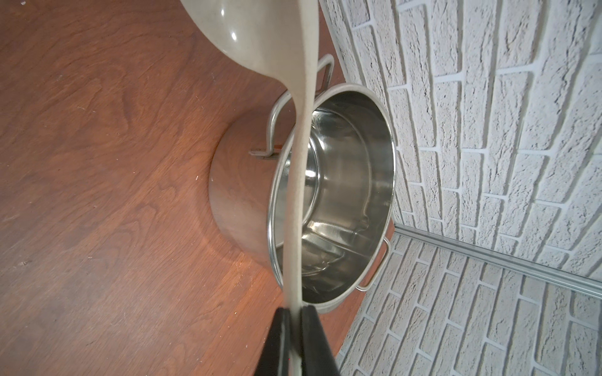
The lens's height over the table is 31.1 cm.
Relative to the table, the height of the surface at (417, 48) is 12.9 cm.
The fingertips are 25.3 cm off the table.
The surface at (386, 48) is 7.6 cm above the table.
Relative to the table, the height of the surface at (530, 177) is 31.3 cm.
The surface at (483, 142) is 23.3 cm above the table.
